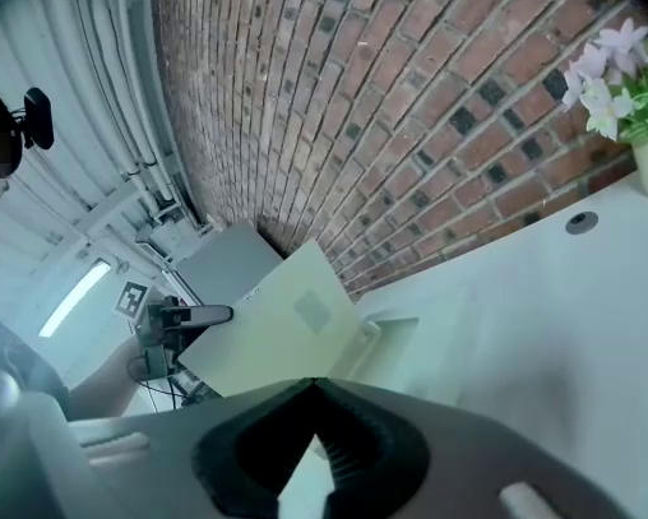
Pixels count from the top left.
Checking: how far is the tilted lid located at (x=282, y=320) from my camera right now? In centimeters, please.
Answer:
31.7 cm
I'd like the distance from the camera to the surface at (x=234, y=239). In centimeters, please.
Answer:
103.6 cm
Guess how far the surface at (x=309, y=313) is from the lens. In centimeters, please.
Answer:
34.7 cm
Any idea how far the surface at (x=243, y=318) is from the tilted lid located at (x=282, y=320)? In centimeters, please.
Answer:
6.9 cm
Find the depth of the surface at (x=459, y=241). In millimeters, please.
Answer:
434 mm
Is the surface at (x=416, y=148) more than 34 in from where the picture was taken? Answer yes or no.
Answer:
No
